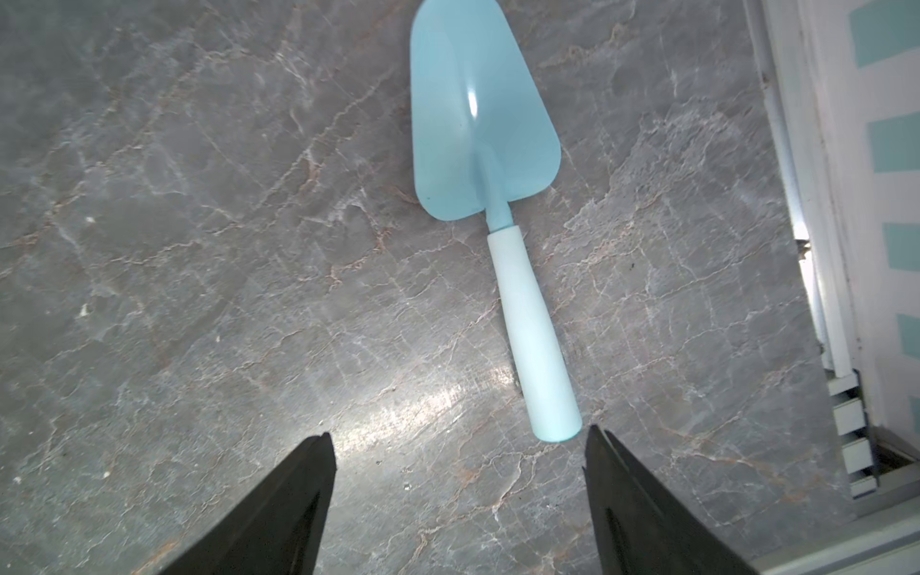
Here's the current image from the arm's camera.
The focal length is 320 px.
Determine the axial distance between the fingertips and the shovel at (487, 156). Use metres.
0.104 metres

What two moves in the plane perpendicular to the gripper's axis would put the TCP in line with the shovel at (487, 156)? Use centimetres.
1.5 centimetres right; 6.7 centimetres up

